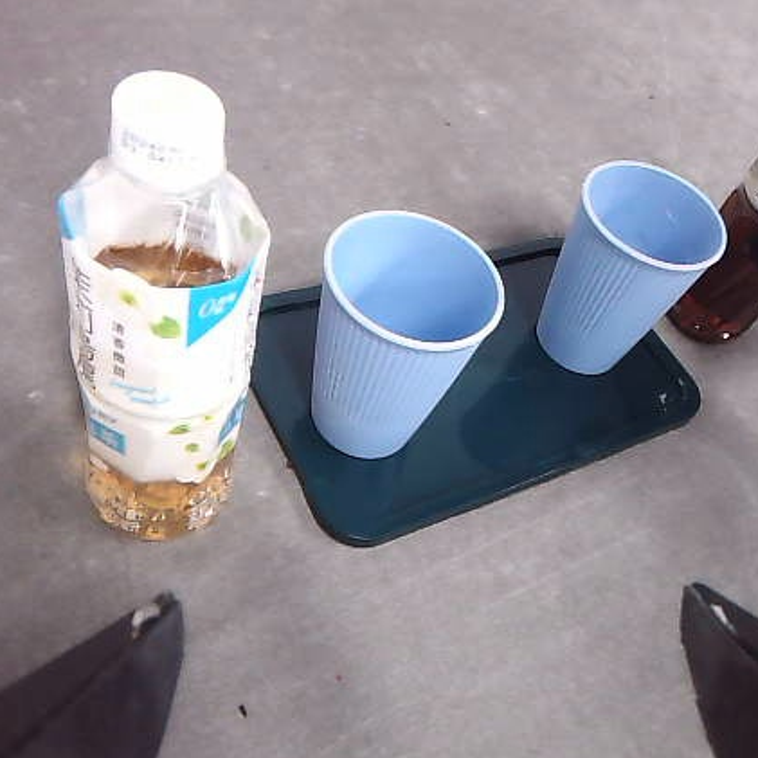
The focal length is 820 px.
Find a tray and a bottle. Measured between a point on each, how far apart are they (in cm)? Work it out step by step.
Tray: at (519, 420), depth: about 47.4 cm
Bottle: at (162, 234), depth: about 24.6 cm
Difference across the image: about 14.3 cm
Depth difference = 47.4 - 24.6 = 22.8 cm
Distance = sqrt(difference across the image^2 + depth difference^2) = sqrt(14.3^2 + 22.8^2) = 26.9 cm
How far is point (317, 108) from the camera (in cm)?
59.3
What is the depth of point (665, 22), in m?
0.836
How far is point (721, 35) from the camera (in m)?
0.855
